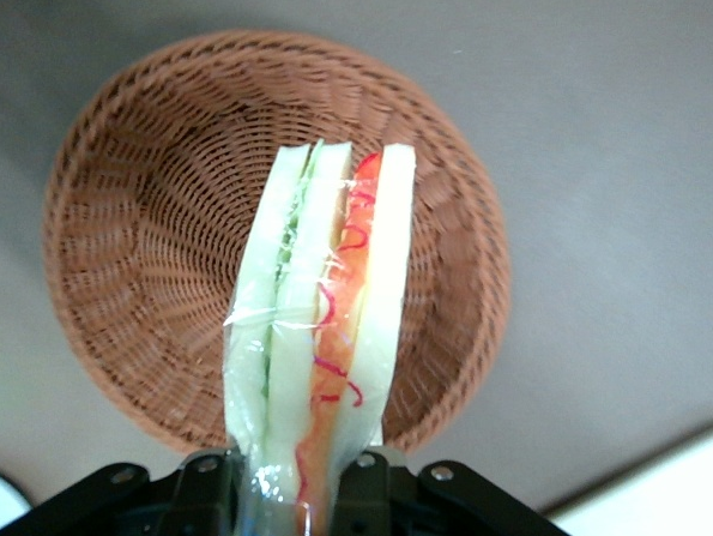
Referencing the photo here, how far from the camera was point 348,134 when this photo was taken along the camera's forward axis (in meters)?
0.294

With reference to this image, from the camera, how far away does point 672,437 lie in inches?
13.95

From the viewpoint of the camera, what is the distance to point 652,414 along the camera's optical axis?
0.350m

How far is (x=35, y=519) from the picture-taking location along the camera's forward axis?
9.2 cm

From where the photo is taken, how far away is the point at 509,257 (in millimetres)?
324

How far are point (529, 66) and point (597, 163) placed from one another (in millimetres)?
77

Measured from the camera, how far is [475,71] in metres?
0.290

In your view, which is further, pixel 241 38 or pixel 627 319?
pixel 627 319

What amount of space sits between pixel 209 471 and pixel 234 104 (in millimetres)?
240

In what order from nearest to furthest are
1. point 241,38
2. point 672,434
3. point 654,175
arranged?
1. point 241,38
2. point 654,175
3. point 672,434

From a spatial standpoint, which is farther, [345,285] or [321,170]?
[321,170]

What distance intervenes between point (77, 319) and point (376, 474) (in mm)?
279

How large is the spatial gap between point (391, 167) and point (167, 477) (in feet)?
0.365

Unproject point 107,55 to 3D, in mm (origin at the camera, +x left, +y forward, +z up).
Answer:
(164, 307, 140)

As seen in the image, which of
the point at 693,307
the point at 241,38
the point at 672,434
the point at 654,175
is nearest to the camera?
the point at 241,38

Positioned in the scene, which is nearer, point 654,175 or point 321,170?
point 321,170

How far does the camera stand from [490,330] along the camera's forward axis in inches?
11.00

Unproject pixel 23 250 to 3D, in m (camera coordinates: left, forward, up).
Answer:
(0.255, 0.357, 0.014)

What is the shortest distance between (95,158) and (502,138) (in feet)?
0.829

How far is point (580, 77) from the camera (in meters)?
0.285

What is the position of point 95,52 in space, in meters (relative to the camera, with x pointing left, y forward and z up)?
(0.172, 0.307, 0.142)

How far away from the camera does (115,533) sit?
99mm

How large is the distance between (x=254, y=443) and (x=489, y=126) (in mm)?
249
